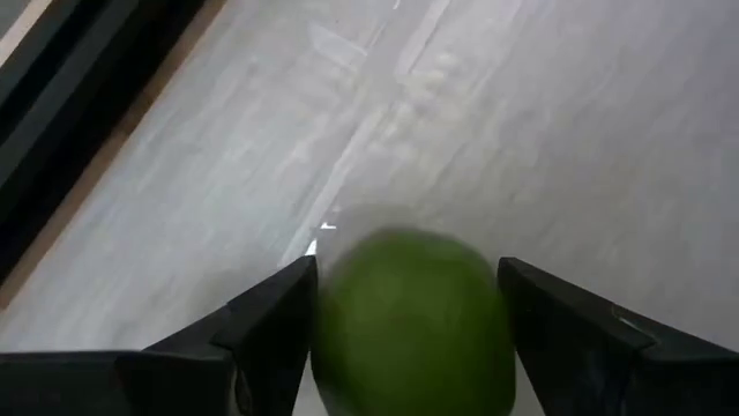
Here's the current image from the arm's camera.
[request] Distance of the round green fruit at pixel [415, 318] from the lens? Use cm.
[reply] Roughly 8.2 cm
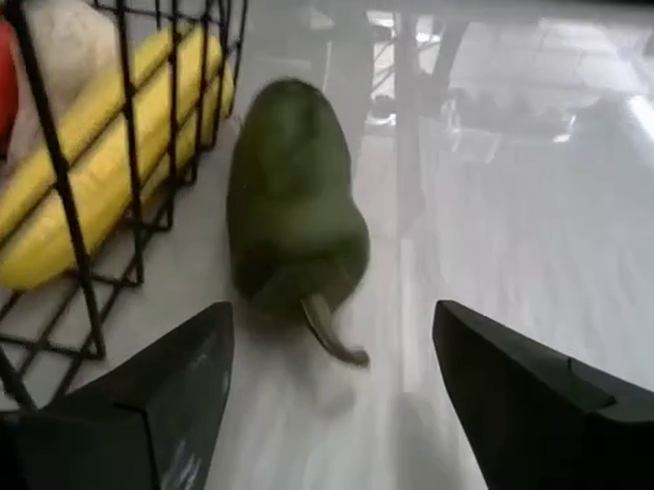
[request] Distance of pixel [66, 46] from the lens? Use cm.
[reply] Roughly 14.9 cm
